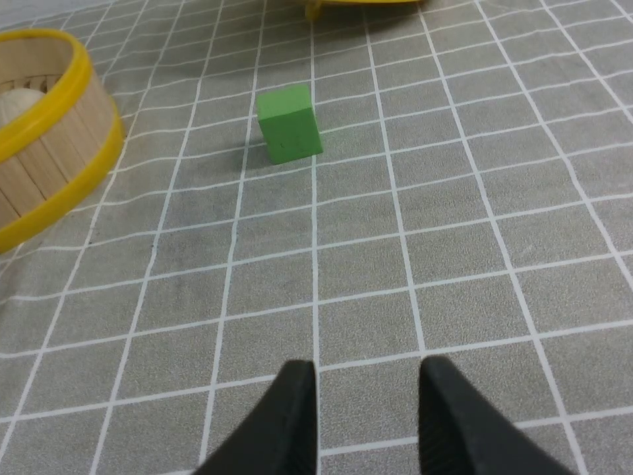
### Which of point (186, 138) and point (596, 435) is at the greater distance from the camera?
point (186, 138)

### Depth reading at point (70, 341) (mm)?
about 320 mm

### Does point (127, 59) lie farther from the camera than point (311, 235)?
yes

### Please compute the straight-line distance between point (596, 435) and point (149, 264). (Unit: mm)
about 249 mm

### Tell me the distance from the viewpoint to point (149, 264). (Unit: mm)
about 353 mm

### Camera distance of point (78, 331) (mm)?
about 324 mm

